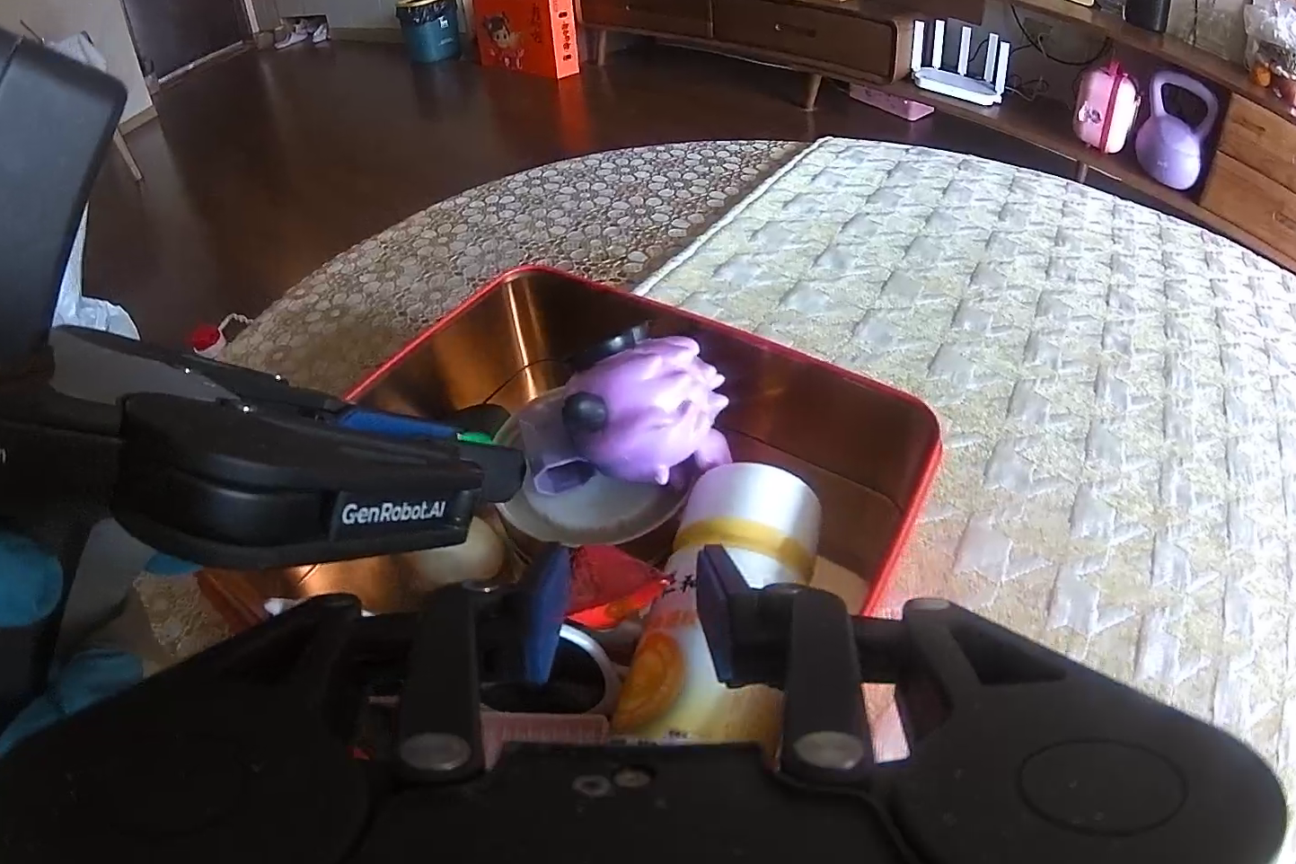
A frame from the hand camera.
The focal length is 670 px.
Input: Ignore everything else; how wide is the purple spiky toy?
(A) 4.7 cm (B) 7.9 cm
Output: A
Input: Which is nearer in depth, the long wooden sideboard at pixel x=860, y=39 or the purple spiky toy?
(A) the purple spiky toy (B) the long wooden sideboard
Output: A
